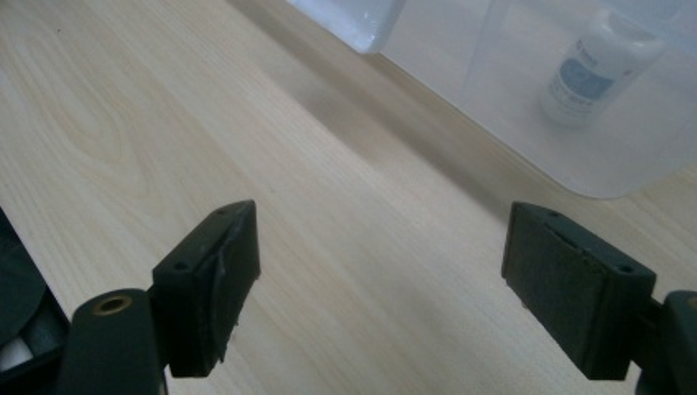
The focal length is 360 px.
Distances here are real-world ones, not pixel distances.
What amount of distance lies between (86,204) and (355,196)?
0.145 m

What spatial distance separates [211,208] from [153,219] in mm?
31

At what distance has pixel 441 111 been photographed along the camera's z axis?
0.195 m

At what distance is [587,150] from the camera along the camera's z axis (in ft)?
0.595

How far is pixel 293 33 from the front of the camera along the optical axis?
0.222 metres

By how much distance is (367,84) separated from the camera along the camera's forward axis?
205mm

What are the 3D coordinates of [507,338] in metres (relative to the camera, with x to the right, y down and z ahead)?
(0.069, 0.061, 0.154)

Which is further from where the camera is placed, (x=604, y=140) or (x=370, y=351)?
(x=604, y=140)

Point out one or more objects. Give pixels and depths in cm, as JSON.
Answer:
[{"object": "bottle", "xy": [600, 68], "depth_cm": 14.7}]

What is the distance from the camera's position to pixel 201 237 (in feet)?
0.255

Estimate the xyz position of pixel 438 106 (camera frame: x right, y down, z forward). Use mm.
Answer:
(50, -50, 196)

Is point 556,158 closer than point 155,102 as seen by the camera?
Yes

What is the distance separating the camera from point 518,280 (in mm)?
94

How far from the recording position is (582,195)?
6.83 inches

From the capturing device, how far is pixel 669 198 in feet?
0.559

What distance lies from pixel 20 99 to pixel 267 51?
0.511ft

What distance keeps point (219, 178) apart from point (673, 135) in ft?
0.772

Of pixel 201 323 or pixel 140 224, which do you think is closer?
pixel 201 323
